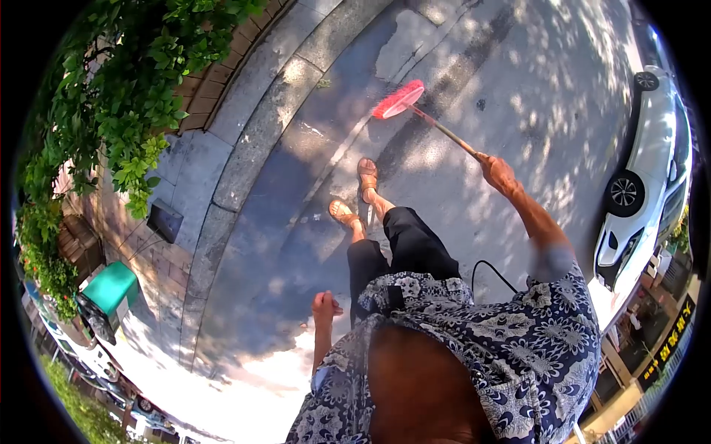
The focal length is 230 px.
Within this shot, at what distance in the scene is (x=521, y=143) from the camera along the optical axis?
134.2cm

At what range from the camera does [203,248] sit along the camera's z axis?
137.8cm

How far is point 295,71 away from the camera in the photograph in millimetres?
993

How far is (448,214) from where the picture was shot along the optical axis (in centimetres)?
154.1

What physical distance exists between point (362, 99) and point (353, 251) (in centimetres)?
82.3

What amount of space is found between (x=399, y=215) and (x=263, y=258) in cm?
111.2

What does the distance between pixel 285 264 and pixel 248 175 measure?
69.6 centimetres

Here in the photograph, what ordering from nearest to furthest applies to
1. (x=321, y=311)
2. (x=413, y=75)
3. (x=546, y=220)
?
(x=546, y=220), (x=321, y=311), (x=413, y=75)

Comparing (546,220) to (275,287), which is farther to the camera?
(275,287)

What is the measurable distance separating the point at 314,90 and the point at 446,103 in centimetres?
78.8

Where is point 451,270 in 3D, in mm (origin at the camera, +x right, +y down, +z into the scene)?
(236, 127, 550)

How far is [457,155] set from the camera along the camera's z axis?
135.2cm

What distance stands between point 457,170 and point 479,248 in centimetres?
67.4

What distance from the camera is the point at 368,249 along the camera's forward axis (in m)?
0.916

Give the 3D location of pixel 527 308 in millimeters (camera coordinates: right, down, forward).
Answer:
(216, 113, 221)

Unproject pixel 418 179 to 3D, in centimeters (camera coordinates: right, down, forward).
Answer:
(36.1, -26.2, 138.7)

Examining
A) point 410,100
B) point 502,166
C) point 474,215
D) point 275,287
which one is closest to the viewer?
point 502,166

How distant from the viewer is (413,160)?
1321 mm

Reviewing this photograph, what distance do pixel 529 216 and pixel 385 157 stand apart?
1007mm

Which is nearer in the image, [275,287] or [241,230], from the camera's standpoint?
[241,230]

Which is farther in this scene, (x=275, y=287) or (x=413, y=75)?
(x=275, y=287)

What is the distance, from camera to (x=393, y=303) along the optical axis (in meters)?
0.459

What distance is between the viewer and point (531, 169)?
1419mm
